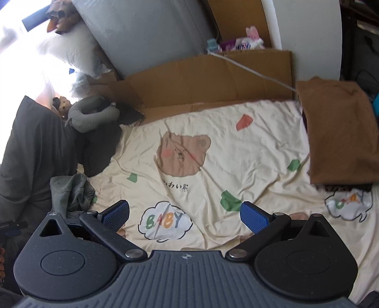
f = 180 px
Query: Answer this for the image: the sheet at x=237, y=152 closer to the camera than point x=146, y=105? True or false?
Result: true
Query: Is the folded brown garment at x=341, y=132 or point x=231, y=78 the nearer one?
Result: the folded brown garment at x=341, y=132
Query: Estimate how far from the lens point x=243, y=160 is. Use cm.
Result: 51.2 centimeters
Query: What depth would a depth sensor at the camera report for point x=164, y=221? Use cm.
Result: 48.4 centimeters
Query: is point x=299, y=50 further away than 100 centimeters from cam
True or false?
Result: false
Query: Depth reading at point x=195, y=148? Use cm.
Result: 60.6 centimeters
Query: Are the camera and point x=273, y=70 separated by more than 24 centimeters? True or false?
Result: true
